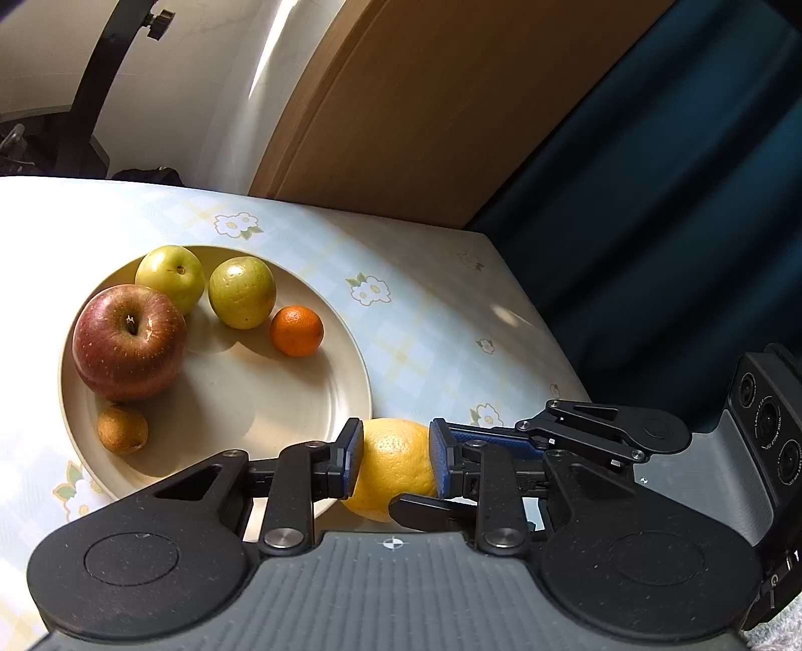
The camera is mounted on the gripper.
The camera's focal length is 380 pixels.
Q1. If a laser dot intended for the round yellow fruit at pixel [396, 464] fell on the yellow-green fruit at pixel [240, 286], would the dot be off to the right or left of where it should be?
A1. Left.

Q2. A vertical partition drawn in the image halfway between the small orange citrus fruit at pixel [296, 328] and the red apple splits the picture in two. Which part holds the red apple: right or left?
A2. Left.

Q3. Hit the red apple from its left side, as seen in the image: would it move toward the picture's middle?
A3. Yes.

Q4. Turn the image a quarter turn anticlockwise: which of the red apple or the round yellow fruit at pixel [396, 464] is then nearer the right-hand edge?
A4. The round yellow fruit.

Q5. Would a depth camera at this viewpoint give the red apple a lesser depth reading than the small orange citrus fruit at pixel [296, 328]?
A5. Yes.

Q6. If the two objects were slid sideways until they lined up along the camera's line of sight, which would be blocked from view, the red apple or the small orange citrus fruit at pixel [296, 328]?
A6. The small orange citrus fruit.

